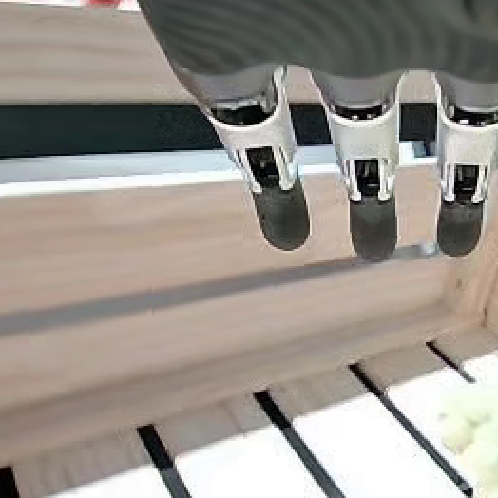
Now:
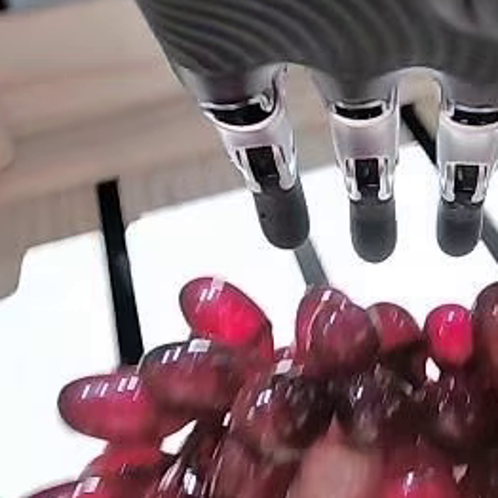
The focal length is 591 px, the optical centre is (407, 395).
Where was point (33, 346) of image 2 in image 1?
out of view
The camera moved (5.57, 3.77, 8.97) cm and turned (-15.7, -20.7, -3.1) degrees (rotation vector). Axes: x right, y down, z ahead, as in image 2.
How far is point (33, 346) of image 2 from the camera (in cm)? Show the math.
In image 1: out of view, so can't triangulate
Depth ≈ 24.1 cm
